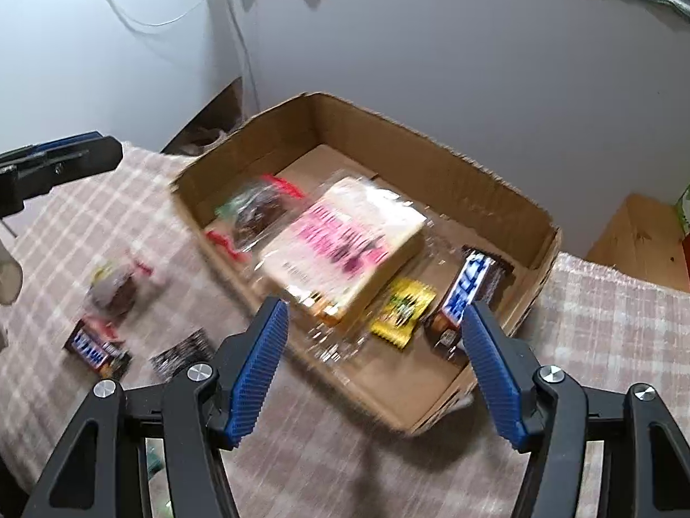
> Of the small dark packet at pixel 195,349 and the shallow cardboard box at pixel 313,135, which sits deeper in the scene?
It would be the shallow cardboard box.
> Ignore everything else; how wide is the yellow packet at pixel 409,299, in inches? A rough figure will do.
That'd be about 1in.
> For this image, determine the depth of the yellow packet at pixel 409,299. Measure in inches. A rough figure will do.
Maybe 9in.
